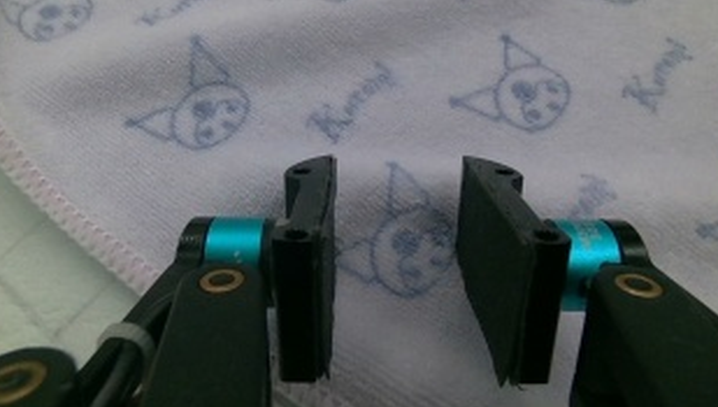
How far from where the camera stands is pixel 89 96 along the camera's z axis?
0.111 metres

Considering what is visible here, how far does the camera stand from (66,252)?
0.111 meters

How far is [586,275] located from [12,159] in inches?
4.86

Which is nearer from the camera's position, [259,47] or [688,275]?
[688,275]

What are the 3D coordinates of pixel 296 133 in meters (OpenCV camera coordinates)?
(-0.014, -0.015, 0.109)

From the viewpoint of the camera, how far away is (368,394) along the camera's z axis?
9.7cm

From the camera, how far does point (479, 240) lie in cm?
8.6

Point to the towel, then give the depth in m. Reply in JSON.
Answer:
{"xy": [438, 38], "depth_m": 0.125}

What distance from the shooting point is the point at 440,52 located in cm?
12.3

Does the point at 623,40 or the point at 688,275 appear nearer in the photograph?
the point at 688,275

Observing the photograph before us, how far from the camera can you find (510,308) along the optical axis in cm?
7.5

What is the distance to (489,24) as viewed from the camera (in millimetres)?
129

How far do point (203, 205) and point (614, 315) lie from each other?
0.239ft

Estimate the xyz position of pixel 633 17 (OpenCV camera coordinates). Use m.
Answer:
(0.074, -0.050, 0.134)

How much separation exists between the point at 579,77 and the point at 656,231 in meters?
0.042

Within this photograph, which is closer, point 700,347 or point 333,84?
point 700,347

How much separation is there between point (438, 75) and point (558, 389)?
0.071 m

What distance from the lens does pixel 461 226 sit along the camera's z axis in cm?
9.6
